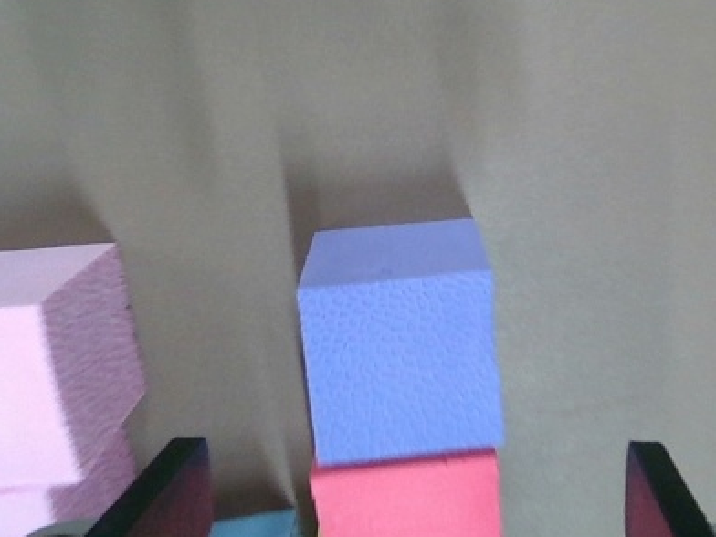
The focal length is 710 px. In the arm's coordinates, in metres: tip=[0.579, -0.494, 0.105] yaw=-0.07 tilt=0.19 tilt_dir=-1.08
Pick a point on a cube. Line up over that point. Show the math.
Cube: pixel (397, 296)
Going straight down, the gripper lands at: (410, 385)
Gap right in the picture ≈ -0.003 m
Gap up in the picture ≈ 0.028 m
Picture right, in the arm's axes = (cos(yaw), sin(yaw)) = (cos(-0.07), sin(-0.07)) = (0.998, -0.070)
Picture up, in the arm's axes = (-sin(yaw), cos(yaw)) = (0.070, 0.998)
Move = gap right × picture right + gap up × picture up = -0.003 × (0.998, -0.070) + 0.028 × (0.070, 0.998) = (-0.001, 0.028) m
New position = tip + move = (0.579, -0.494) + (-0.001, 0.028) = (0.578, -0.466) m
Distance to move = √((-0.001)² + 0.028²) = 0.028 m
Lined up before the move (within 0.02 m)? 0.028 ≥ 0.02, so no
